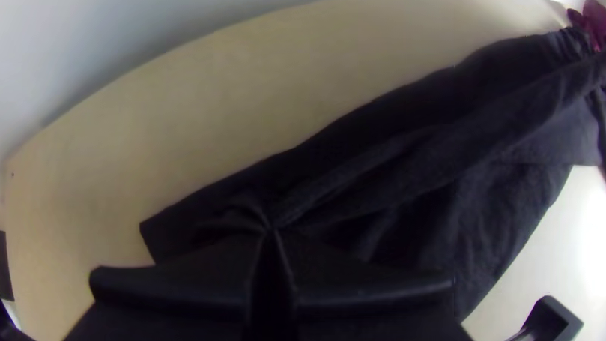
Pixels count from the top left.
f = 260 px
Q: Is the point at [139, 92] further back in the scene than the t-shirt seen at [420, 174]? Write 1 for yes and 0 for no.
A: 1
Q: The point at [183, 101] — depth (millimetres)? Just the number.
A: 169
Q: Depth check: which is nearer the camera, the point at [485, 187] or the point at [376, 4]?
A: point at [485, 187]
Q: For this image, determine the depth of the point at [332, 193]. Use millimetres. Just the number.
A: 130
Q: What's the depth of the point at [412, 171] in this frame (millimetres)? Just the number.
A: 133
